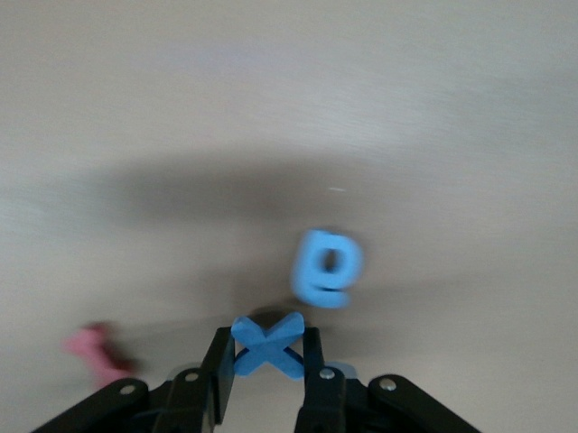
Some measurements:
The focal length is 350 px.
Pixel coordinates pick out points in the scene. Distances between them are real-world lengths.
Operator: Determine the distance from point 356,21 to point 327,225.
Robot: approx. 8.4 centimeters
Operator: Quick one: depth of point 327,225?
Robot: approx. 15.2 centimeters
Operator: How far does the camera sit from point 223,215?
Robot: approx. 15.3 centimeters
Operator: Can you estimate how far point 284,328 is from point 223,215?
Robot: approx. 5.5 centimeters
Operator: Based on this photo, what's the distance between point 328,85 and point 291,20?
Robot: approx. 3.0 centimeters
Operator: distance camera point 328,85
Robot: approx. 14.3 centimeters
